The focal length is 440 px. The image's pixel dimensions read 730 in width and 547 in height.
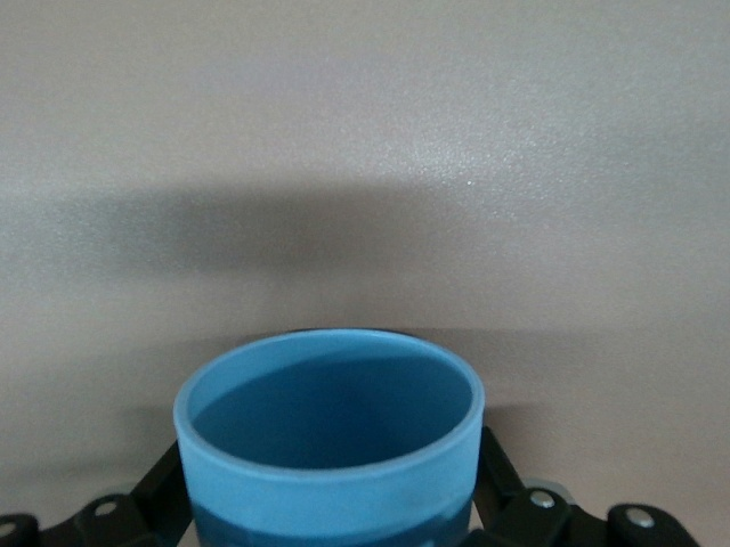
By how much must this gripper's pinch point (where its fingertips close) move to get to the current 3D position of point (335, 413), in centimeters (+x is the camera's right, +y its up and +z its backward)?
(0.0, 1.3, 1.3)

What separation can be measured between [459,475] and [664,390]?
0.306 ft

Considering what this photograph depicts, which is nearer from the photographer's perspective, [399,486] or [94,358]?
[399,486]

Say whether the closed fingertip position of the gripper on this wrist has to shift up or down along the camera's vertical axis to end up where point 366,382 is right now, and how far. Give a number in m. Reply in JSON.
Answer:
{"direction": "up", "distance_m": 0.024}

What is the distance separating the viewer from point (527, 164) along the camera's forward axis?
137mm

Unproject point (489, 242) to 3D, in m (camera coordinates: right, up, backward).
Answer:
(0.039, 0.011, -0.141)

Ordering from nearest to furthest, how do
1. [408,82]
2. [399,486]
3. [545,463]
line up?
[399,486] < [408,82] < [545,463]

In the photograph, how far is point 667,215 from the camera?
13.8 cm

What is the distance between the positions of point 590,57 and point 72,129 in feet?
0.527

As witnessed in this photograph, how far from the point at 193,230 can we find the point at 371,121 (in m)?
0.067

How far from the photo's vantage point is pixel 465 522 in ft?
0.359

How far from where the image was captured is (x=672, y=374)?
0.147 m

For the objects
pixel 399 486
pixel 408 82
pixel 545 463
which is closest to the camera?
pixel 399 486

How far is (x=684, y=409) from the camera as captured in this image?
150mm

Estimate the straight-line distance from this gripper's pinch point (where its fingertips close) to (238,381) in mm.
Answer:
48

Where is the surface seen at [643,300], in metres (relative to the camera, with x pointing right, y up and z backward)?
(0.090, -0.008, -0.143)

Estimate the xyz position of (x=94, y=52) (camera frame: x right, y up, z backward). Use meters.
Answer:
(-0.084, 0.068, -0.133)

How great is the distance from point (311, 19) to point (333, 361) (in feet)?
0.348

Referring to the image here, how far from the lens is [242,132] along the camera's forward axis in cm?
13.7

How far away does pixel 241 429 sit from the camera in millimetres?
137

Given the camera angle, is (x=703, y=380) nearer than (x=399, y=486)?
No

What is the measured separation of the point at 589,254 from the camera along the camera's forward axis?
14.1cm

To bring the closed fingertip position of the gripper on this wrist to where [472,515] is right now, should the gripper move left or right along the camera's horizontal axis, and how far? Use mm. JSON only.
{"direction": "right", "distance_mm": 47}

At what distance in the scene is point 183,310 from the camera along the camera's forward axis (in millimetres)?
147

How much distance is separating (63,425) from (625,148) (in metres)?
0.210

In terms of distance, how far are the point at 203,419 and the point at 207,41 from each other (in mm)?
112

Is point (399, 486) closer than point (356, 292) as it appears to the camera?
Yes
